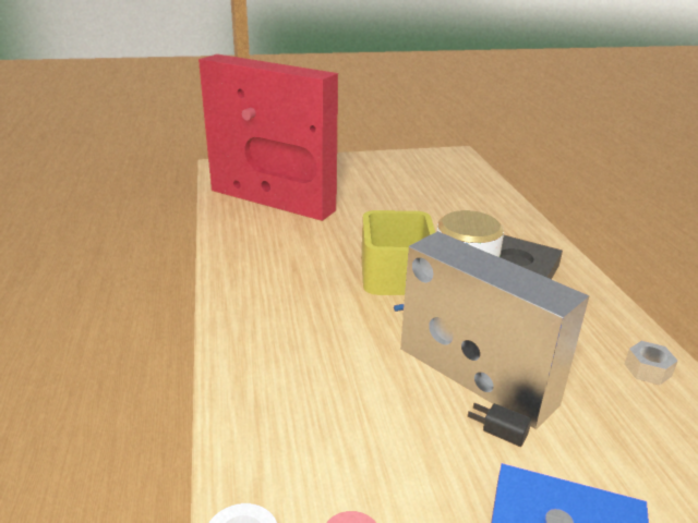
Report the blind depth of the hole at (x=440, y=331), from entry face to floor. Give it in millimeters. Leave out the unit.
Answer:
7
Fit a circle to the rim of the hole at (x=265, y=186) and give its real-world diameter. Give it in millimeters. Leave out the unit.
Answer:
17
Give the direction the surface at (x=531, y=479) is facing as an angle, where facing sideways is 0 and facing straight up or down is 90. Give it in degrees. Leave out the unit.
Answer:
90
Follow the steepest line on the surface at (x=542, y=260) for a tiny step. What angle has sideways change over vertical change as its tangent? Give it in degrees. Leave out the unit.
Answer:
90
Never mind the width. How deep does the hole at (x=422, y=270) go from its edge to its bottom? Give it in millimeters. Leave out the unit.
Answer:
12
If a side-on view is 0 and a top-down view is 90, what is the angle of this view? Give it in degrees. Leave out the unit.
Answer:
31
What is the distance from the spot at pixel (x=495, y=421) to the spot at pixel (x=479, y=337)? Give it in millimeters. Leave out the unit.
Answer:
74
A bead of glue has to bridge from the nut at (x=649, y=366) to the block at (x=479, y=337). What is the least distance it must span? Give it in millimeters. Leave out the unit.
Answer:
93
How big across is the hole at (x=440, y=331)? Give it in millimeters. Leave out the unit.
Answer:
29
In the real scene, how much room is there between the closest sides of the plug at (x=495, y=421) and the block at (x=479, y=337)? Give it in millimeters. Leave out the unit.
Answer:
8
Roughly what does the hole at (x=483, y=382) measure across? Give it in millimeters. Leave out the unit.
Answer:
21
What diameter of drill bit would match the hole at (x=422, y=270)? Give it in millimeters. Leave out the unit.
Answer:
25
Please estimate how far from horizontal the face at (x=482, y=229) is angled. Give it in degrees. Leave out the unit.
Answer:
0
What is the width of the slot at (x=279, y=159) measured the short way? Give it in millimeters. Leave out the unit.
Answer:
54
